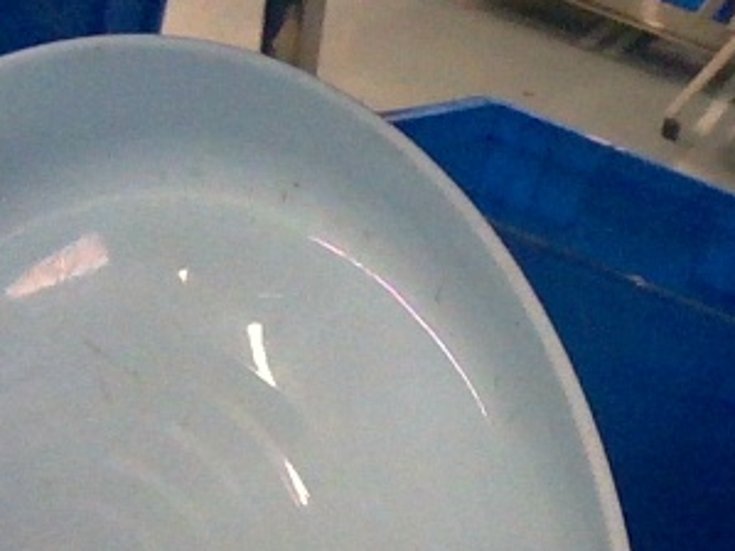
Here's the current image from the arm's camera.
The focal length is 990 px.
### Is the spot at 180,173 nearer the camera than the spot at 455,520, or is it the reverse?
The spot at 455,520

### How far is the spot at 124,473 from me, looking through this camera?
Around 13.8 centimetres

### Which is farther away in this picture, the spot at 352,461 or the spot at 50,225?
The spot at 50,225

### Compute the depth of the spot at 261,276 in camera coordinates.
Around 13.5 centimetres

